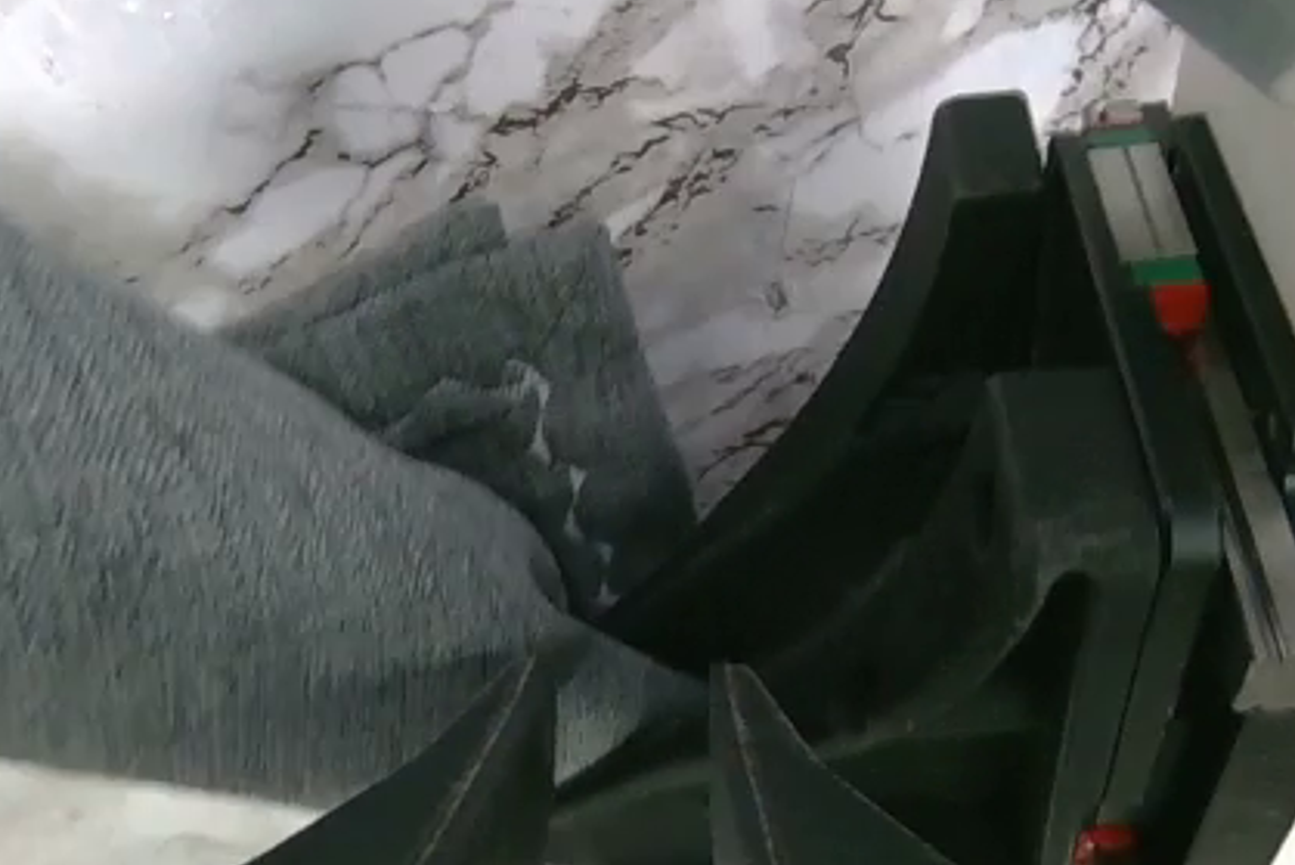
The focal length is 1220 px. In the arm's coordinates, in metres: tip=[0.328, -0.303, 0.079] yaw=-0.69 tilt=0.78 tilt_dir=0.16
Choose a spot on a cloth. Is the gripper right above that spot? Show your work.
Cloth: at (7, 513)
Spot straight below the gripper: (437, 554)
Error right in the picture ≈ -0.061 m
Error up in the picture ≈ 0.026 m
Picture right, in the arm's axes = (cos(yaw), sin(yaw)) = (cos(-0.69), sin(-0.69)) = (0.771, -0.637)
Picture up, in the arm's axes = (-sin(yaw), cos(yaw)) = (0.637, 0.771)
Move = error right · picture right + error up · picture up = -0.061 · (0.771, -0.637) + 0.026 · (0.637, 0.771) = (-0.030, 0.059) m
Goal = tip + move = (0.328, -0.303) + (-0.030, 0.059) = (0.298, -0.244) m
Length of the move = √((-0.030)² + 0.059²) = 0.066 m
Lined up (within 0.02 m)? 0.066 ≥ 0.02, so no
